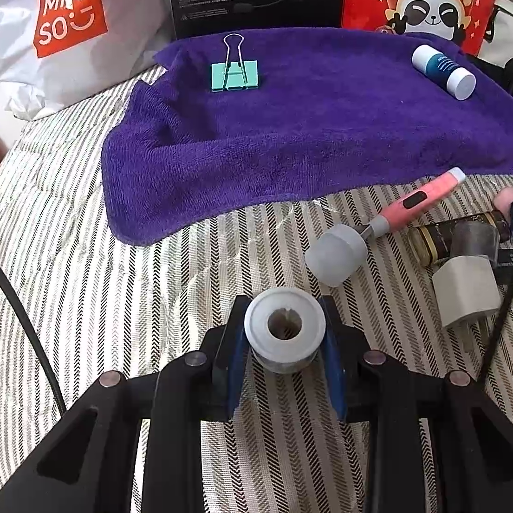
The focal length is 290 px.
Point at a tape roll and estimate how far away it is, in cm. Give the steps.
Pixel: (283, 321)
Opposite edges: (250, 345), (323, 312)
Size in the image = √((323 - 250)² + (345 - 312)²) = 80 px
True size ≈ 2.8 cm
Distance = focal length × true size / size in the image = 290 × 2.8 / 80 = 10.2 cm
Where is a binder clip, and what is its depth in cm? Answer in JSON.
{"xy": [227, 75], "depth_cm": 21.9}
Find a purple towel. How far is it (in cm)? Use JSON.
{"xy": [340, 111], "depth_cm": 20.8}
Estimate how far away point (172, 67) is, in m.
0.198
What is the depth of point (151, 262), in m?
0.139
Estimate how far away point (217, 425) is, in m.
0.097
